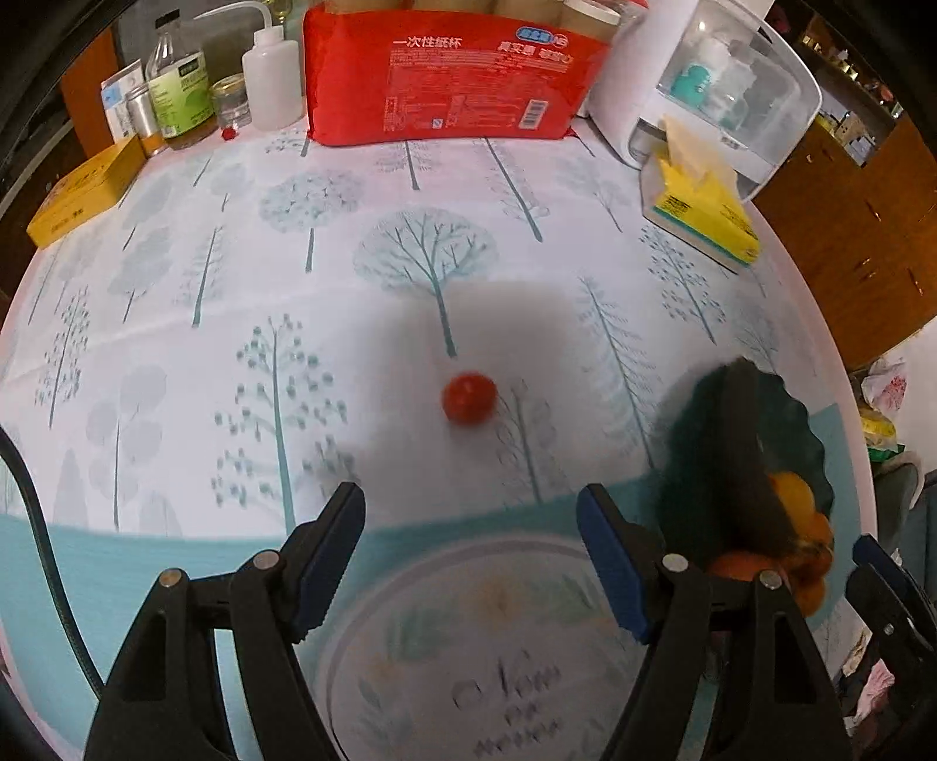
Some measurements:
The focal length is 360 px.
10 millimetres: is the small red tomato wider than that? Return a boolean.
True
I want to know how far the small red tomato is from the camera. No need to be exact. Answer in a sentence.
From the viewpoint of this photo, the small red tomato is 173 millimetres away.
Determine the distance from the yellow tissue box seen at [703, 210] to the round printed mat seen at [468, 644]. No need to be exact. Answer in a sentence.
The segment joining the yellow tissue box and the round printed mat has a length of 396 millimetres.
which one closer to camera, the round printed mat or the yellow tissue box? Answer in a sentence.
The nearer to the camera, of the round printed mat and the yellow tissue box, is the round printed mat.
